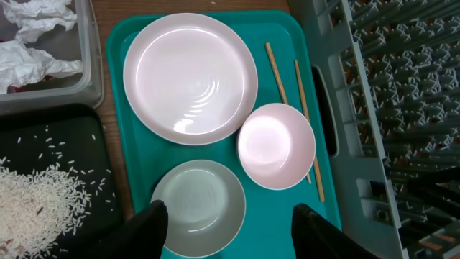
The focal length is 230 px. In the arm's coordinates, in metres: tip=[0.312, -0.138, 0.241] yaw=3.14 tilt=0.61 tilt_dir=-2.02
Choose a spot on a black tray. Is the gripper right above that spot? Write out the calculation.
Black tray: pixel (65, 137)
Spot straight below the gripper: (179, 169)
Offset right in the picture ≈ -0.144 m
Offset up in the picture ≈ 0.042 m
Picture right, in the arm's axes = (cos(yaw), sin(yaw)) = (cos(3.14), sin(3.14)) = (-1.000, 0.002)
Picture up, in the arm's axes = (-sin(yaw), cos(yaw)) = (-0.002, -1.000)
Move = offset right × picture right + offset up × picture up = -0.144 × (-1.000, 0.002) + 0.042 × (-0.002, -1.000) = (0.144, -0.042) m
New position = tip + move = (0.312, -0.138) + (0.144, -0.042) = (0.456, -0.180) m
Length of the move = √(0.144² + (-0.042)²) = 0.150 m
Lined up (within 0.02 m)? 0.150 ≥ 0.02, so no
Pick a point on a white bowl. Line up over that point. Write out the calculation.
White bowl: pixel (200, 205)
Spot straight below the gripper: (179, 169)
Offset right in the picture ≈ 0.030 m
Offset up in the picture ≈ -0.051 m
Picture right, in the arm's axes = (cos(yaw), sin(yaw)) = (cos(3.14), sin(3.14)) = (-1.000, 0.002)
Picture up, in the arm's axes = (-sin(yaw), cos(yaw)) = (-0.002, -1.000)
Move = offset right × picture right + offset up × picture up = 0.030 × (-1.000, 0.002) + (-0.051) × (-0.002, -1.000) = (-0.030, 0.051) m
New position = tip + move = (0.312, -0.138) + (-0.030, 0.051) = (0.282, -0.087) m
Length of the move = √((-0.030)² + 0.051²) = 0.059 m
Lined up before the move (within 0.02 m)? 0.059 ≥ 0.02, so no
